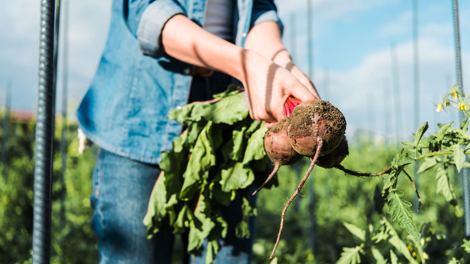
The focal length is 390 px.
Operator: Is the beetroot seen at column 279, row 148 in front of pixel column 140, row 209, as seen from the camera? (yes/no)
Robot: Yes.
Operator: distance camera pixel column 234, row 183
Answer in cm. Just the number.
Robot: 63.7
Operator: how far away is pixel column 105, row 127 from the camera in this shot
Answer in cm. Just the number.
Robot: 69.7
Operator: Tell me how far it is between pixel column 234, row 183 and the beetroot seen at column 279, row 148. Answer in cm. Just the number.
Robot: 11.8
Operator: Pixel column 281, row 142 is how far from the camera? Answer in cm. Just the number.
Robot: 55.2
